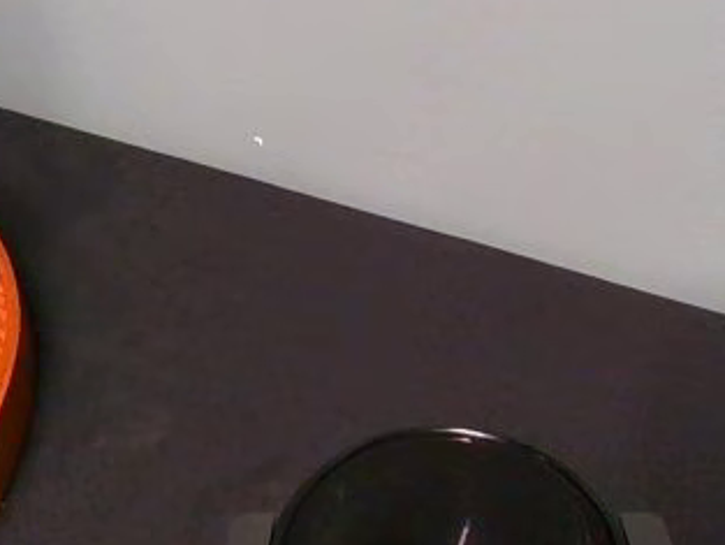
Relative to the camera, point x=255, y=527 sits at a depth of 6.8 in.
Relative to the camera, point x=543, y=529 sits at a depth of 7.3 in.
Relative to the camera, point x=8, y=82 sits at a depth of 18.6 in.
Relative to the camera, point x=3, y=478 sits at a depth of 10.4 in.
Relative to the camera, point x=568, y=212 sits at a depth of 13.4 in.
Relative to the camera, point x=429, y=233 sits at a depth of 14.5 in.
